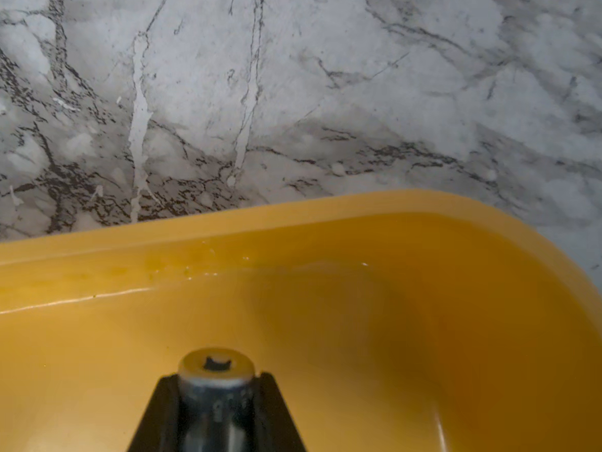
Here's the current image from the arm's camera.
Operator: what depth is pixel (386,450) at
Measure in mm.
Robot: About 148 millimetres from the camera.
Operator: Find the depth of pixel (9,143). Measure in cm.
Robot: Approximately 12.7 centimetres.
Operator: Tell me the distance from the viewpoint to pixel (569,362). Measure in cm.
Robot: Pixel (569,362) sits about 10.9 centimetres away.
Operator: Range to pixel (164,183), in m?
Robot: 0.142 metres, roughly.
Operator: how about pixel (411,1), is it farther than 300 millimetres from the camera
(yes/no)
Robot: No
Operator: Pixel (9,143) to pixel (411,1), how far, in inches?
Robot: I get 7.8 inches.
